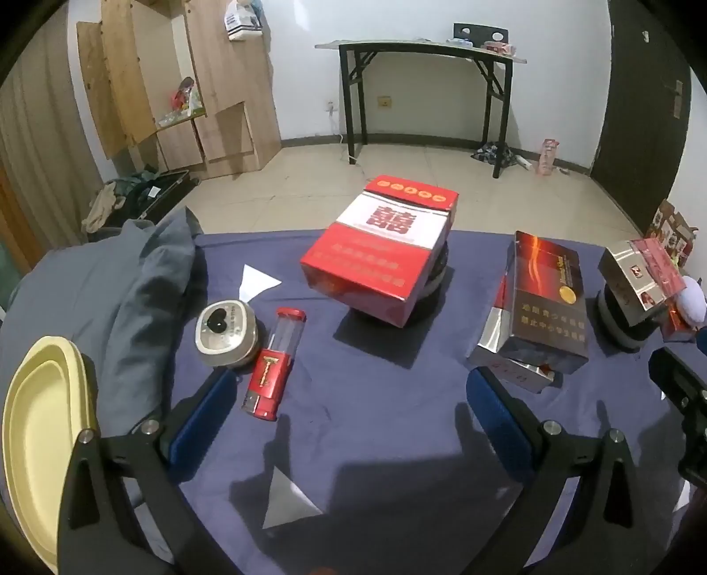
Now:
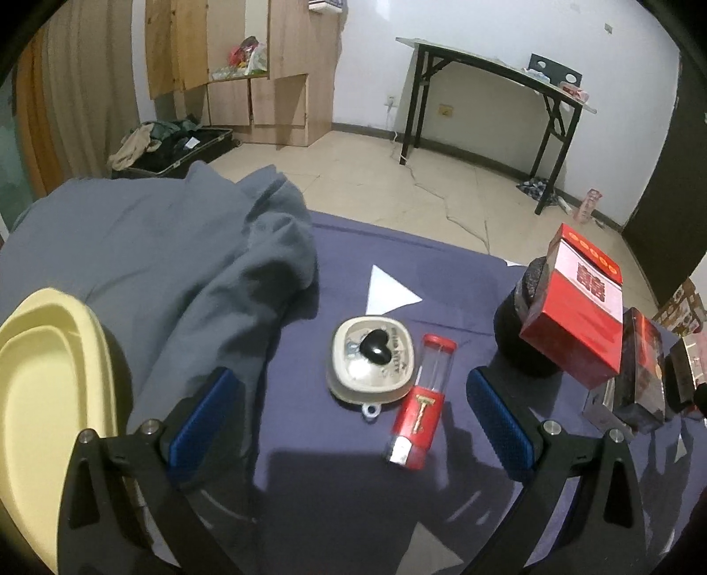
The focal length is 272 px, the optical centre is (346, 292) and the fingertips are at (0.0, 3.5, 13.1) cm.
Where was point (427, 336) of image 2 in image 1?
[278, 309]
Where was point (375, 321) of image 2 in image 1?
[222, 303]
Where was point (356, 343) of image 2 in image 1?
[206, 321]
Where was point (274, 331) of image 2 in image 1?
[176, 328]
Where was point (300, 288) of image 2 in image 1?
[179, 293]
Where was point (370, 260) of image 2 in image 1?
[244, 261]
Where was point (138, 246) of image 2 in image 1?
[97, 292]
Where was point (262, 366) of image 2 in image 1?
[168, 352]
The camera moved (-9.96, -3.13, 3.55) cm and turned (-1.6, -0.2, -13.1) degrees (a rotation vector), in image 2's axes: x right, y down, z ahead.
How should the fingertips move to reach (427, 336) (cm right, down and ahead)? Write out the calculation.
Same point in image 1: (278, 309)
Lens distortion: small
With the camera's turn undone = (278, 309) rotated by (1.6, 0.2, 13.1) degrees = (278, 286)
Parallax in x = 278 − 427 = -149 px
Pixels from centre = 278 − 346 = -68 px
Depth = (focal length × move right − pixels from centre × move ahead) ÷ parallax = (272 × (-9.96) − (-68) × 3.55) ÷ (-149) = (-2709.12 − (-241.4)) ÷ (-149) = -2467.72 ÷ (-149) = 16.6 cm
Right of the camera ≈ 5.1 cm
Down from the camera ≈ 2.8 cm
From the fingertips = (right, down, depth) − fingertips = (5.1, 2.8, 16.6) − (0.0, 3.5, 13.1) = (5.1, -0.7, 3.5) cm
Between the fingers? no
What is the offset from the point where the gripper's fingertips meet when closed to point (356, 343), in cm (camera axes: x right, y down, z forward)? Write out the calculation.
Same point in image 1: (206, 321)
Lens distortion: too large to triangulate
Estimated depth ≈ 13.1 cm
Right of the camera = (x − centre x) × depth ÷ focal length = (356 − 346) × 13.1 ÷ 272 = 0.5 cm
Down from the camera = (y − centre y) × depth ÷ focal length = (343 − 292) × 13.1 ÷ 272 = 2.5 cm
From the fingertips = (right, down, depth) − fingertips = (0.5, 2.5, 13.1) − (0.0, 3.5, 13.1) = (0.5, -1.0, 0.0) cm
Between the fingers? yes
